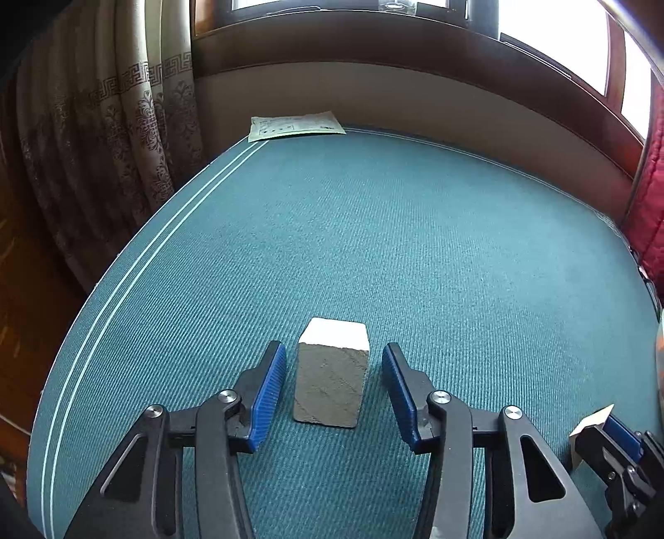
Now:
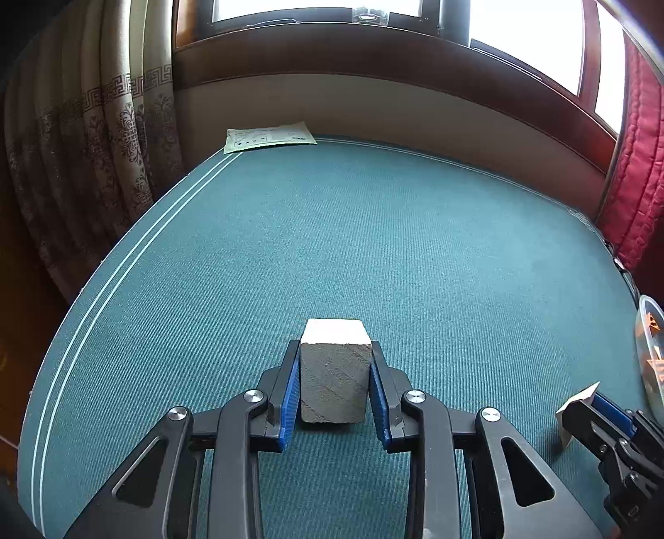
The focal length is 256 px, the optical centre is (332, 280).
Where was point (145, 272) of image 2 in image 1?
[165, 267]
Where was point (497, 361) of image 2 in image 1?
[533, 374]
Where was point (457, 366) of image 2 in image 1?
[495, 379]
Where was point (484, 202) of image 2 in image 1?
[517, 202]
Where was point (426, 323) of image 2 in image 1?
[466, 332]
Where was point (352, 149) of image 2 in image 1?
[383, 141]
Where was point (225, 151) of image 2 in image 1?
[249, 140]
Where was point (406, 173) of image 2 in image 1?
[439, 168]
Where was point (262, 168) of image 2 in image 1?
[289, 158]
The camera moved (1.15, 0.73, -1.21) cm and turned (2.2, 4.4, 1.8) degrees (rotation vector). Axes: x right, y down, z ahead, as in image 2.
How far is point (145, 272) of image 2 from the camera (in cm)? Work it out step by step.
In image 1: (165, 267)
Lens distortion: too large to triangulate
Depth by eye ≈ 16.6 cm
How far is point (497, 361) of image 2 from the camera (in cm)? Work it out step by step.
In image 1: (533, 374)
Lens distortion: too large to triangulate
Depth by eye ≈ 13.6 cm
